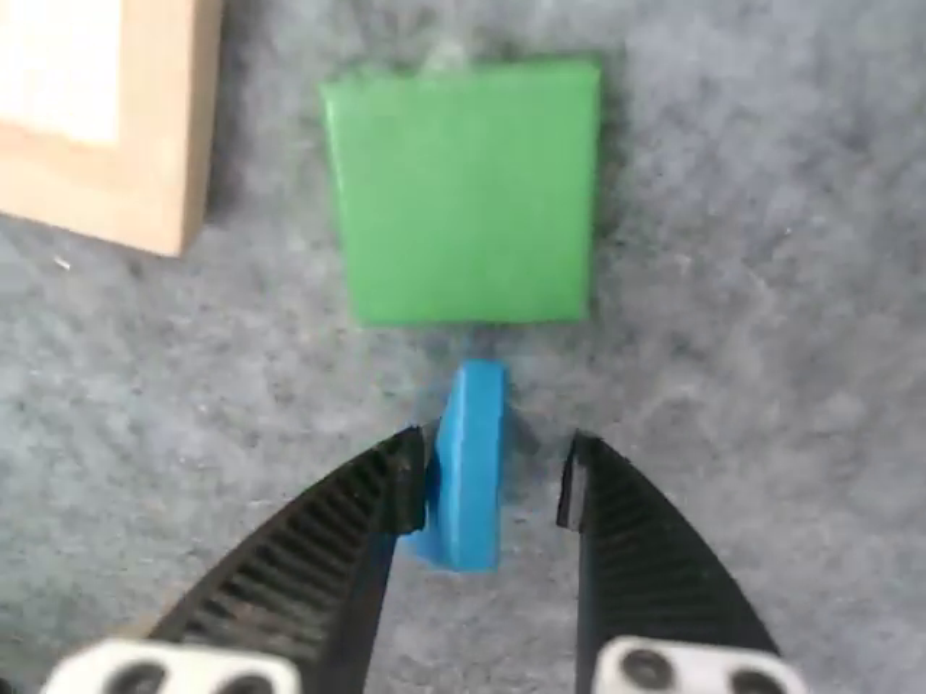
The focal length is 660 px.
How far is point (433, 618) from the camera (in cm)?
17.3
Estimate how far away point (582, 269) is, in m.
0.111
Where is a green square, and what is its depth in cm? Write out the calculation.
Pixel: (460, 190)
Edges: (460, 71), (469, 321)
Span in pixels = √((469 − 460)² + (321 − 71)²) = 250 px
True span ≈ 4.1 cm
Depth = focal length × true span / span in pixels = 660 × 4.1 / 250 = 10.8 cm
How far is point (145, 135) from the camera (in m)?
0.103
